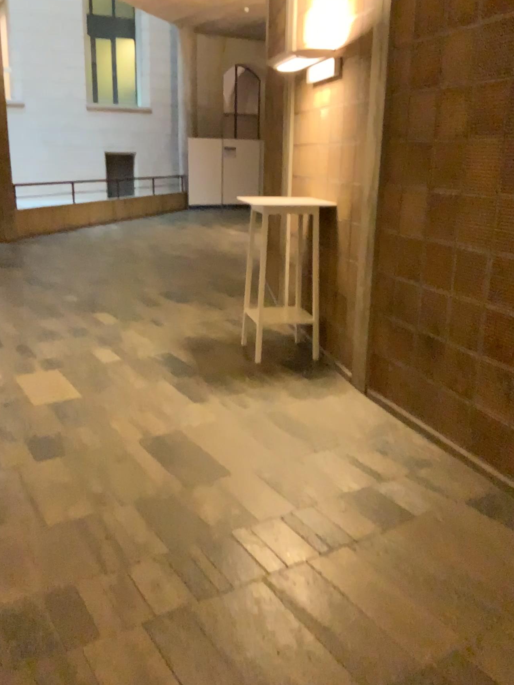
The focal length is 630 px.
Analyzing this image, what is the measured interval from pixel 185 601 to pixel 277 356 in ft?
9.00

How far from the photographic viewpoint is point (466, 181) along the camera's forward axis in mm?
3023

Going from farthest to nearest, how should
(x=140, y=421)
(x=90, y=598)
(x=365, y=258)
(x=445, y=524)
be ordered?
1. (x=365, y=258)
2. (x=140, y=421)
3. (x=445, y=524)
4. (x=90, y=598)

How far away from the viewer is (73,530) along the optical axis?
8.42 ft

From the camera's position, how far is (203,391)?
410cm

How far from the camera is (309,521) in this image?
269cm

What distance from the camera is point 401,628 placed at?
82.5 inches

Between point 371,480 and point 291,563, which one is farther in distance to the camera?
point 371,480

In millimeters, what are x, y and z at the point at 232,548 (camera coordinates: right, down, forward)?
(-95, 805, 2490)

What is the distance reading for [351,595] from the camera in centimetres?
224

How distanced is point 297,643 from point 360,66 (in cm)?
333

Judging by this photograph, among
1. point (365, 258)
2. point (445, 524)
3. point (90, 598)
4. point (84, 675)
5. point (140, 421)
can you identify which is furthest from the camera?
point (365, 258)

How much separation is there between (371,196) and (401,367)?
1.05 meters

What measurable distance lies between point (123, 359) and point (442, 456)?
2.43 metres

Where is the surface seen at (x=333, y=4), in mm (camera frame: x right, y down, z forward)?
(481, -2130, 3968)

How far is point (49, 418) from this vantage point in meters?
3.66

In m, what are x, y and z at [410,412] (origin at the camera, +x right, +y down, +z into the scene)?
(0.88, 0.40, 3.66)

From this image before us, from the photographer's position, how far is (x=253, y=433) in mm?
3524

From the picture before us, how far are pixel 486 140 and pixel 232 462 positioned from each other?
1.94 m

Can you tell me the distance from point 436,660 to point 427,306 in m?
1.90

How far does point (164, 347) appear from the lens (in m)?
4.94

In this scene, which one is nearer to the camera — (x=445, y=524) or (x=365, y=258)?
(x=445, y=524)
